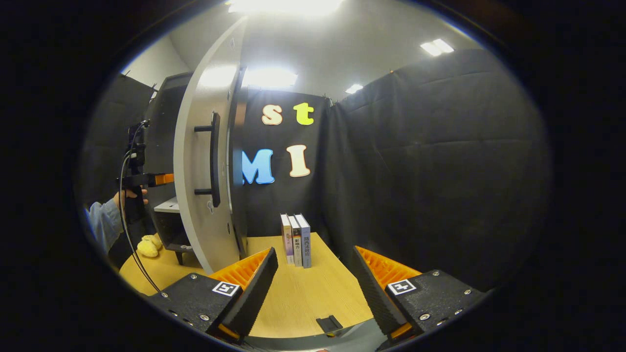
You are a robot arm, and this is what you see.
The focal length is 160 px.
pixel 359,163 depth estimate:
1037 mm.
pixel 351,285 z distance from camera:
473 mm.
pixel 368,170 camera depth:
951 mm.
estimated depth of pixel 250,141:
1167 mm.
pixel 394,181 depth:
758 mm.
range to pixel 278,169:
1220 mm.
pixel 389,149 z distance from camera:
787 mm.
